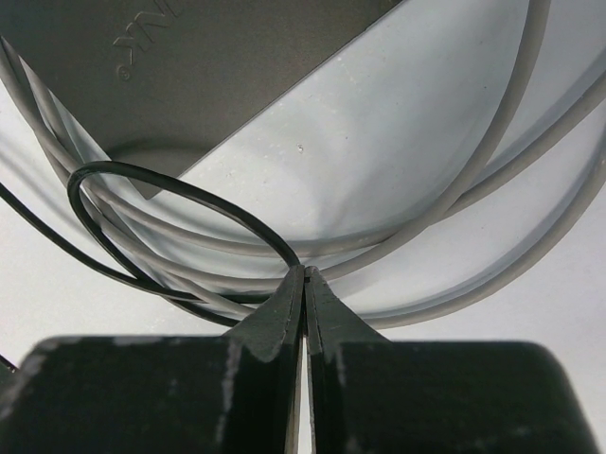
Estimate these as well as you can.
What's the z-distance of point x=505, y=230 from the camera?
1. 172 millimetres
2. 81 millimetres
1
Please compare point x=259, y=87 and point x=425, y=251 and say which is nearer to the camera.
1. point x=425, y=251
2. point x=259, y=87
2
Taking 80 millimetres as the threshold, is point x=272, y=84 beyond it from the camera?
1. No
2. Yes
2
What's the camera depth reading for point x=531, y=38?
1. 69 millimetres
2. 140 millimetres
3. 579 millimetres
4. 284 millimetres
2
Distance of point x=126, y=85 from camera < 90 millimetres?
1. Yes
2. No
2
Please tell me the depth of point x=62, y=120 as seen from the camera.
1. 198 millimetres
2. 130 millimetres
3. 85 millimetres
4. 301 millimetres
1
